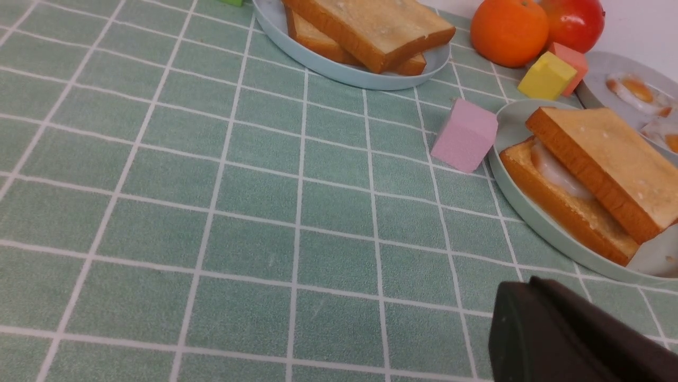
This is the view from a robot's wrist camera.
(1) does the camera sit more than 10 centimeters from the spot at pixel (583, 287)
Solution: yes
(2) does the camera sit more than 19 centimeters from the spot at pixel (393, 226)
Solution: yes
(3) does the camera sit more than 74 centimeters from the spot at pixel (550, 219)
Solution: no
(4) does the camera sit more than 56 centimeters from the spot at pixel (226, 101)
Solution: no
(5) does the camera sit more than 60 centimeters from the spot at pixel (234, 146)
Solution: no
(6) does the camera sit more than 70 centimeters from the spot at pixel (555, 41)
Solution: no
